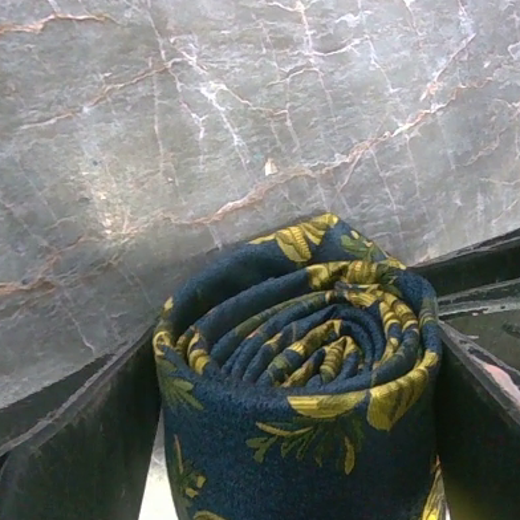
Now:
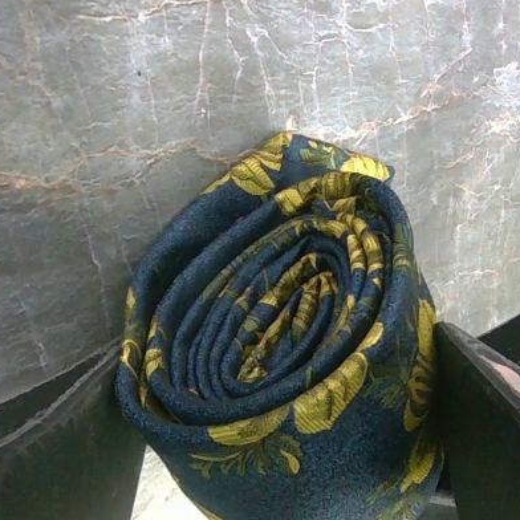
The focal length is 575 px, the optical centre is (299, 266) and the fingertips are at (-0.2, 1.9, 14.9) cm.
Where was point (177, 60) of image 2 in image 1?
[132, 139]
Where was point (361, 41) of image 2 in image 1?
[336, 64]
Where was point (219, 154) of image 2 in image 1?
[196, 216]
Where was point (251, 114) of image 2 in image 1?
[223, 170]
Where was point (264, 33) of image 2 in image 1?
[222, 87]
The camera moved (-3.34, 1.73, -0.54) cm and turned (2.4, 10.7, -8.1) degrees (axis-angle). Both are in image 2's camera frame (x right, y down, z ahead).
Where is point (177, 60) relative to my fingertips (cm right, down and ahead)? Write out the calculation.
Same point in image 1: (132, 139)
Lens distortion: small
Corrected for the turn = (132, 139) rotated by (-2.4, -10.7, 8.1) degrees = (30, 124)
Parallax in x = 30 - 177 = -147 px
Pixels from centre = 30 - 299 = -269 px
Depth = (focal length * move right - pixels from centre * move ahead) / parallax = (575 * (-3.34) - (-269) * (-0.54)) / (-147) = (-1920.5 - 145.26) / (-147) = -2065.76 / (-147) = 14.1 cm
Right of the camera = (x - centre x) * depth / focal length = (177 - 299) * 14.1 / 575 = -3.0 cm
Down from the camera = (y - centre y) * depth / focal length = (60 - 266) * 14.1 / 575 = -5.1 cm
Offset = (right, down, depth) - fingertips = (-3.0, -5.1, 14.1) - (-0.2, 1.9, 14.9) = (-2.8, -7.0, -0.8) cm
Would closing now pinch that exact spot? no
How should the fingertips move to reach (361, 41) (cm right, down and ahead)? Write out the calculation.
Same point in image 1: (336, 64)
Lens distortion: small
Corrected for the turn = (336, 64) rotated by (-2.4, -10.7, 8.1) degrees = (255, 90)
Parallax in x = 255 - 361 = -106 px
Pixels from centre = 255 - 299 = -44 px
Depth = (focal length * move right - pixels from centre * move ahead) / parallax = (575 * (-3.34) - (-44) * (-0.54)) / (-106) = (-1920.5 - 23.76) / (-106) = -1944.26 / (-106) = 18.3 cm
Right of the camera = (x - centre x) * depth / focal length = (361 - 299) * 18.3 / 575 = 2.0 cm
Down from the camera = (y - centre y) * depth / focal length = (41 - 266) * 18.3 / 575 = -7.2 cm
Offset = (right, down, depth) - fingertips = (2.0, -7.2, 18.3) - (-0.2, 1.9, 14.9) = (2.2, -9.1, 3.4) cm
Would closing now pinch that exact spot? no
